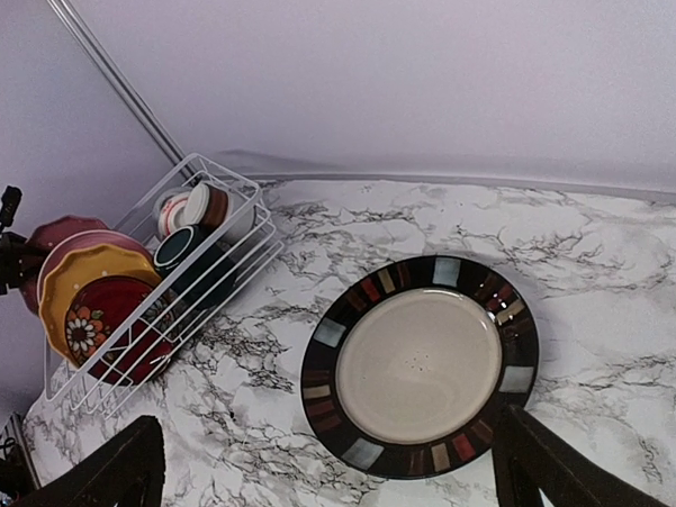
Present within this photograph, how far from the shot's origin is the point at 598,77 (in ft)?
0.980

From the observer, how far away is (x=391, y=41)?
396mm

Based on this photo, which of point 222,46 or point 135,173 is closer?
point 222,46

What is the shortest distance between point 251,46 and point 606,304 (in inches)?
21.71

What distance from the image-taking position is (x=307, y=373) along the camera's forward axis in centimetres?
36.8

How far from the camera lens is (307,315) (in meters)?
0.454

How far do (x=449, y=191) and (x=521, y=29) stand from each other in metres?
0.228

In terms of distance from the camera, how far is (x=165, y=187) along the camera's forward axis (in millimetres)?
883

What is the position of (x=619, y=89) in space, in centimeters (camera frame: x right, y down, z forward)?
(28.5, -16.2, 29.5)

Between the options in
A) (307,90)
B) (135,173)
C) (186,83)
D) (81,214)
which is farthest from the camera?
(135,173)

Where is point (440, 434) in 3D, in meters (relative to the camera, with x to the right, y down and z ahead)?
(0.084, 0.148, 0.287)

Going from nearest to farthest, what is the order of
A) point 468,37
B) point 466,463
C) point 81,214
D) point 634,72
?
1. point 466,463
2. point 634,72
3. point 468,37
4. point 81,214

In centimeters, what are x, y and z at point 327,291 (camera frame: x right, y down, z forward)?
(-1.2, 4.6, 46.5)

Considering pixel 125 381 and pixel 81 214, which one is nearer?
pixel 125 381

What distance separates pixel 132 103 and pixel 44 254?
0.455 m

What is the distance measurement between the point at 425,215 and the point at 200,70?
45.4 cm

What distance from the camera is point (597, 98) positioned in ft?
1.040

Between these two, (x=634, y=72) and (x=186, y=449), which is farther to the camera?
(x=186, y=449)

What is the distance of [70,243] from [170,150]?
18.74 inches

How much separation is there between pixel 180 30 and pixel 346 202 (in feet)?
1.323

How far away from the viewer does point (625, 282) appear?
30.1 centimetres

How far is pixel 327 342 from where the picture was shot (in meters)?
0.389

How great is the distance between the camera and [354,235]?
510 mm
